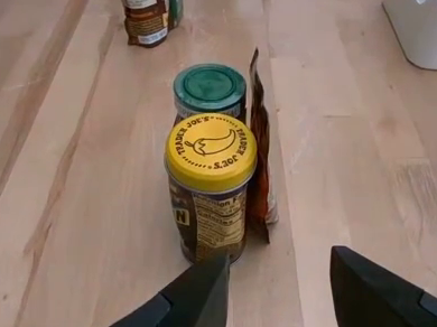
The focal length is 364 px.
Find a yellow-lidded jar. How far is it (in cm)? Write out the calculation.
Position in the image: (210, 191)
Edges: (170, 188), (247, 188)
Span in pixels = 247 - 170 = 77 px
Physical span ~ 4.3 cm
Depth = focal length * physical span / span in pixels = 364 * 4.3 / 77 = 20.3 cm
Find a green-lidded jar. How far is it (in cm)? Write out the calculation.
Position in the image: (210, 91)
Edges: (172, 88), (245, 93)
Span in pixels = sqrt((245 - 172)**2 + (93 - 88)**2) = 73 px
Physical span ~ 4.4 cm
Depth = focal length * physical span / span in pixels = 364 * 4.4 / 73 = 21.9 cm
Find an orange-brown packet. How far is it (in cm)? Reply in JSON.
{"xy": [260, 153], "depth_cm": 19.9}
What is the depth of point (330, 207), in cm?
30.2
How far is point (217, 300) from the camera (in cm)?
8.1
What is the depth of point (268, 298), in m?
0.25
